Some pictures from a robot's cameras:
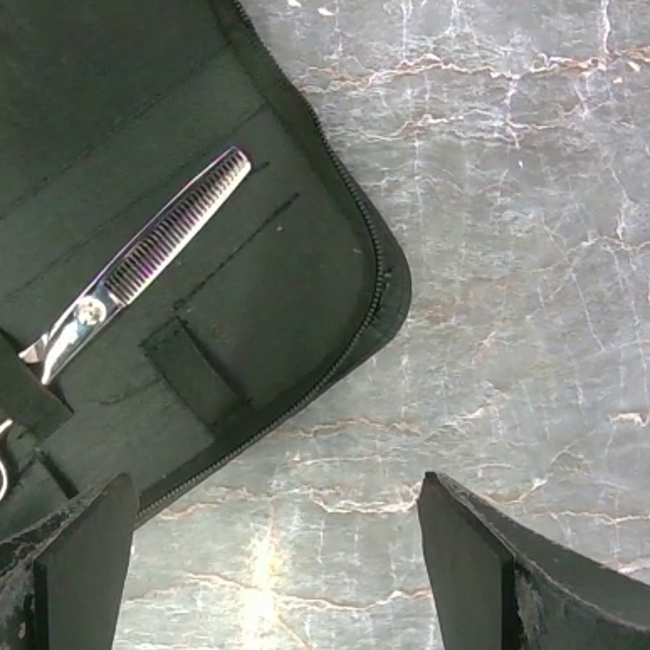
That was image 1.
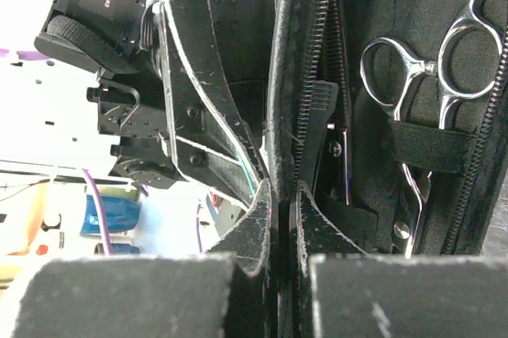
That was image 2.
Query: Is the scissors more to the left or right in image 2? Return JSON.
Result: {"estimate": "right"}
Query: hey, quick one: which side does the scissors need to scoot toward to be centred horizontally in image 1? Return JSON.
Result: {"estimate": "right"}
